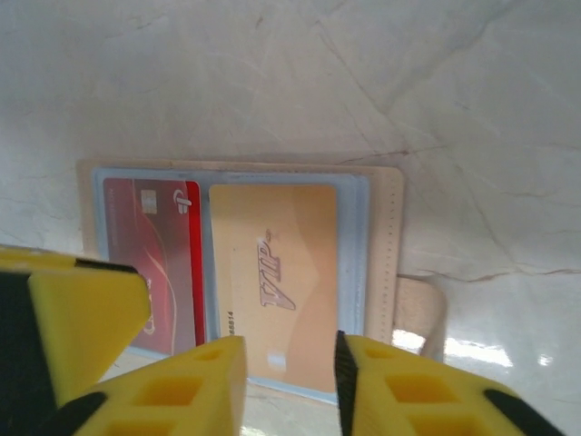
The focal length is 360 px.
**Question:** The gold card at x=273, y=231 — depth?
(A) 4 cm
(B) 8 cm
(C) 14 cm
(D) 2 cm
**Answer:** (C) 14 cm

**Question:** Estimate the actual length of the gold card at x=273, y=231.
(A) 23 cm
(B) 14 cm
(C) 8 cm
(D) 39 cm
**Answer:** (C) 8 cm

